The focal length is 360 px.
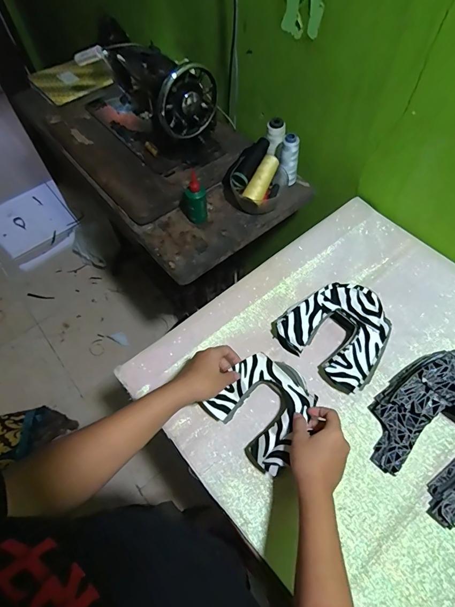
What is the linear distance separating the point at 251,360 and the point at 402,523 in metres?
0.297

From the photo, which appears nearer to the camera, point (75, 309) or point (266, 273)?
point (266, 273)

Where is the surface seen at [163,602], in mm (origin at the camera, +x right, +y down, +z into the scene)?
(-39, 181, 216)

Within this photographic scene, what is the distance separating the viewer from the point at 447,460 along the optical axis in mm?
509

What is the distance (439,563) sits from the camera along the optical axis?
45.4 centimetres

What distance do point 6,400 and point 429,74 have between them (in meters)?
1.599

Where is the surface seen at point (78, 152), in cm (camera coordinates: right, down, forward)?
(-38.1, -38.8, 91.3)

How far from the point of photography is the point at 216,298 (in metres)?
0.665

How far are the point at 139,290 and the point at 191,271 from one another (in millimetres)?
902

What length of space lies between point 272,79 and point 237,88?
118mm

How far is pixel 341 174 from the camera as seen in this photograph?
0.779m

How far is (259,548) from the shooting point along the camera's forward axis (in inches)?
18.42

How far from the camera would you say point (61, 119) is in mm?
951

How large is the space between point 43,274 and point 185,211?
1166mm

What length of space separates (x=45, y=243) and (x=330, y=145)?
5.244ft

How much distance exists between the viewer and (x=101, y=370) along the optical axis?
4.654 ft

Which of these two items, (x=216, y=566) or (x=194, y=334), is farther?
(x=194, y=334)

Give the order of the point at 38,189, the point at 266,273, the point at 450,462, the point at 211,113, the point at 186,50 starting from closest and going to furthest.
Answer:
the point at 450,462, the point at 266,273, the point at 211,113, the point at 186,50, the point at 38,189

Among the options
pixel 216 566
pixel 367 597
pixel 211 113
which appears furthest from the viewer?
pixel 211 113

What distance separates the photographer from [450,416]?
548mm

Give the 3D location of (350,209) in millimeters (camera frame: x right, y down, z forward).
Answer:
(260, -199, 754)

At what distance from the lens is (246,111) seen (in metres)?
0.893

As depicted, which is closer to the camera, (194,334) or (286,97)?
(194,334)
